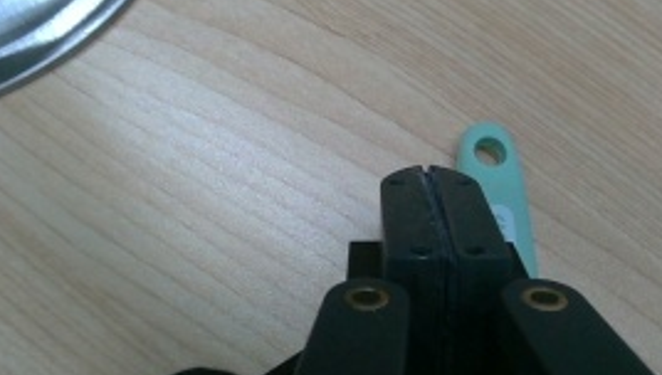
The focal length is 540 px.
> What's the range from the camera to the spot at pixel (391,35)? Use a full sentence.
The distance between the camera and the spot at pixel (391,35) comes out to 145 mm.
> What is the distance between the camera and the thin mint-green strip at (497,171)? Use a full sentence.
The thin mint-green strip at (497,171) appears at a camera distance of 130 mm.
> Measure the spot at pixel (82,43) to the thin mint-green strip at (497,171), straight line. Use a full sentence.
The 3D distance between the spot at pixel (82,43) and the thin mint-green strip at (497,171) comes to 111 mm.
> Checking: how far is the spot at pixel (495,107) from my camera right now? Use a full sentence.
The distance between the lens and the spot at pixel (495,107) is 138 mm.
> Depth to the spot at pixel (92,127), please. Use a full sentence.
By my estimate, the spot at pixel (92,127) is 136 mm from the camera.
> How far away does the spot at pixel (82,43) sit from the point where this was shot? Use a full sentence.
The distance between the camera and the spot at pixel (82,43) comes out to 143 mm.
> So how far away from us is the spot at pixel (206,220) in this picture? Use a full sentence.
The camera sees the spot at pixel (206,220) at a depth of 129 mm.
